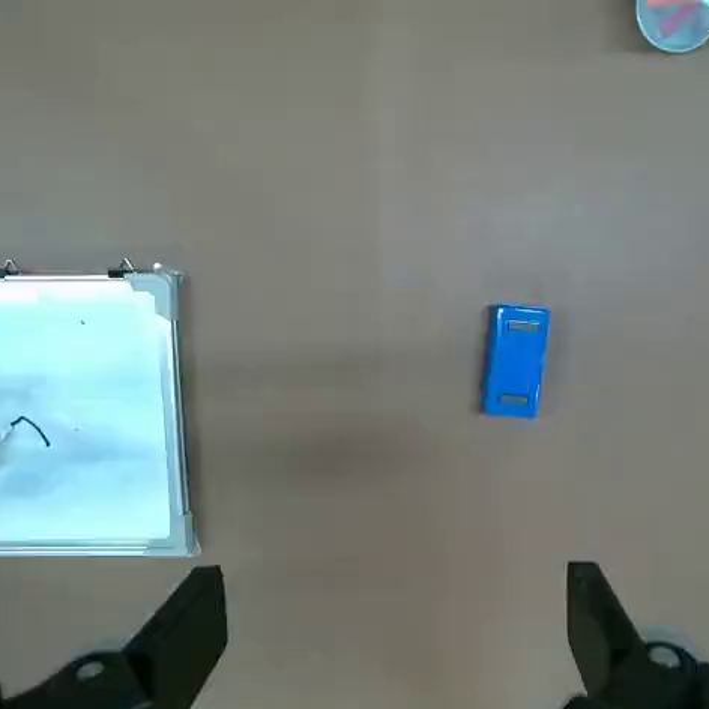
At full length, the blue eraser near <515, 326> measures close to 105 mm.
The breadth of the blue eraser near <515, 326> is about 55 mm.
